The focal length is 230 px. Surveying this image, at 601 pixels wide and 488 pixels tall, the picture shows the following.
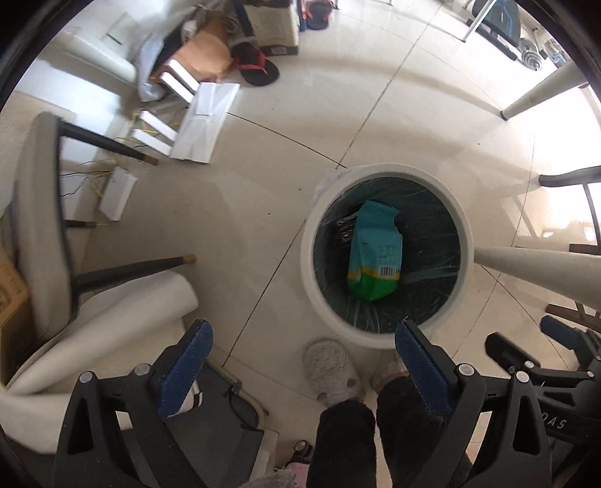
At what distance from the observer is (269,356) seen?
568mm

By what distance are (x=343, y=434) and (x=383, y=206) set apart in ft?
1.53

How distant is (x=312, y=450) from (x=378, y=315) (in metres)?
0.60

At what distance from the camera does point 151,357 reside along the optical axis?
1.203ft

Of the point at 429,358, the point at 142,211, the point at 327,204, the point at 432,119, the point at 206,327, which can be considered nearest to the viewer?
the point at 429,358

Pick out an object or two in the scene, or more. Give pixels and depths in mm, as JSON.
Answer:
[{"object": "foil pack", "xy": [344, 227], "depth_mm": 450}]

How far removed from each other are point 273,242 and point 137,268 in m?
0.31

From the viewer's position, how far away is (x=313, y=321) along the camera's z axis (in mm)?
552

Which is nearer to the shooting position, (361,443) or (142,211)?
(361,443)

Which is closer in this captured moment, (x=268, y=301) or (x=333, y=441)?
(x=333, y=441)

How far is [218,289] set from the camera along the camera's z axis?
1.849ft

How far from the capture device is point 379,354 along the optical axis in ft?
1.79

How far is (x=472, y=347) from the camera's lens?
52.7 cm

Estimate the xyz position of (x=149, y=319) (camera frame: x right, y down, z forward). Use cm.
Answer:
(-28.7, 12.1, 34.6)

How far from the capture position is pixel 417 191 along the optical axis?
0.29 meters

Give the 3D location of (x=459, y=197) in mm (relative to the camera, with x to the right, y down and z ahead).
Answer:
(422, -155, 501)

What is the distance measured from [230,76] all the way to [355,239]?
0.61m

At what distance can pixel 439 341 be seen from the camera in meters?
0.53
